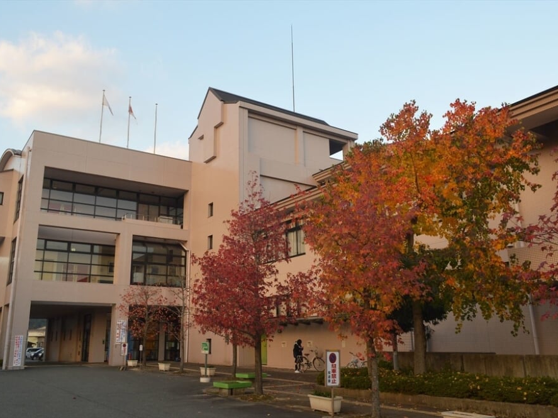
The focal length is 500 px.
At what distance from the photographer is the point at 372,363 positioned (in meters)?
12.1

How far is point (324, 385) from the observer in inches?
675

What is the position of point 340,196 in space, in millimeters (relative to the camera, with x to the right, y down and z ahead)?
(1910, -391, 15617)

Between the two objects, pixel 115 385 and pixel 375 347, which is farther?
pixel 115 385

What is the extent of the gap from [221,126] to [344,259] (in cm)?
2631

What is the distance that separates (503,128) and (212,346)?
993 inches

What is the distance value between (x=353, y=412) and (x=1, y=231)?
34209 millimetres

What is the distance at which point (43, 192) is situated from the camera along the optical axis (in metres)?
37.1

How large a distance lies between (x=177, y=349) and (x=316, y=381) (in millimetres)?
25752

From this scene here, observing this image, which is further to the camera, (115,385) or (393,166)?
(115,385)

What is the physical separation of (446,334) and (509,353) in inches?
108

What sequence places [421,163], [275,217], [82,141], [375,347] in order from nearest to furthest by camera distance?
[375,347] < [421,163] < [275,217] < [82,141]

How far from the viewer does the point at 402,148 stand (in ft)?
49.6

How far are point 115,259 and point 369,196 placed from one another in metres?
28.6

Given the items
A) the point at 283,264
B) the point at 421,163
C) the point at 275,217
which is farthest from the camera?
the point at 283,264

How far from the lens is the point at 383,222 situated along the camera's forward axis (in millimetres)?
11841

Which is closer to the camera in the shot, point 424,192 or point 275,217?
point 424,192

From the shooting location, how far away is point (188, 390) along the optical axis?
1864 centimetres

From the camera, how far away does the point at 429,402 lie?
45.6ft

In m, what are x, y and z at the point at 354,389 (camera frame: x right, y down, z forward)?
(2.41, 5.76, 16.08)

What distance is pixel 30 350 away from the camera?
5771cm

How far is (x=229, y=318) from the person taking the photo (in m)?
16.5

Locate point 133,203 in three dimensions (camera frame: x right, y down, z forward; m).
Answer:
(-11.95, -0.41, 40.77)
